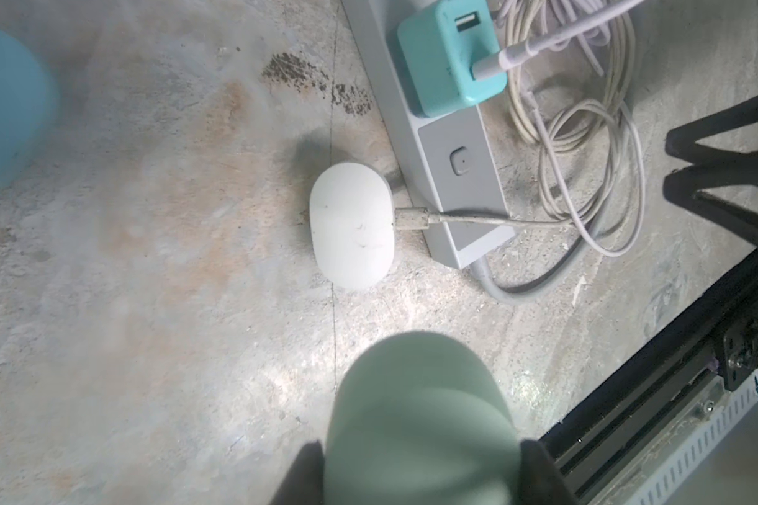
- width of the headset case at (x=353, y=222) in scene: 4.1 centimeters.
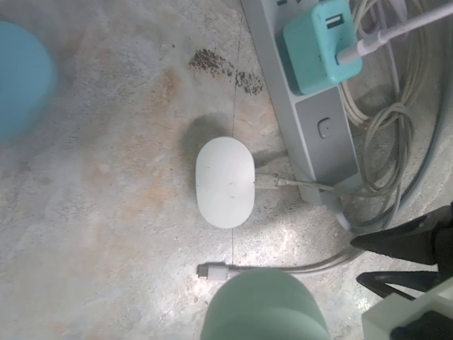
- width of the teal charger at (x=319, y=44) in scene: 4.3 centimeters.
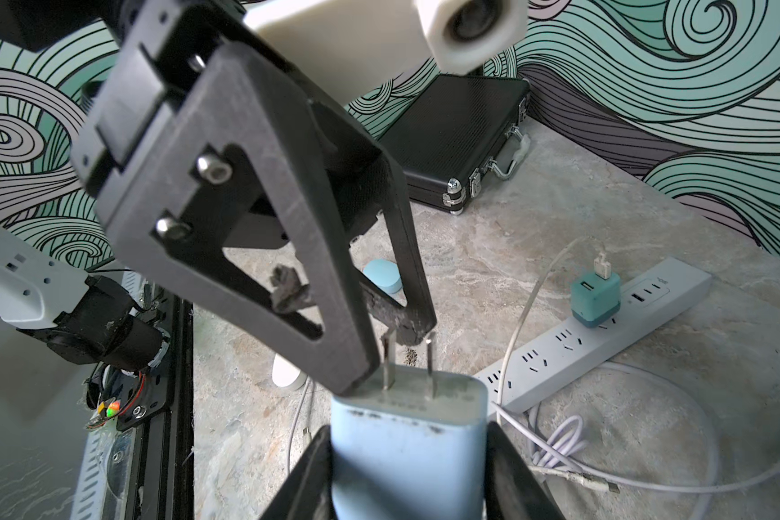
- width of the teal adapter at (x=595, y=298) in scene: 4.9 centimeters.
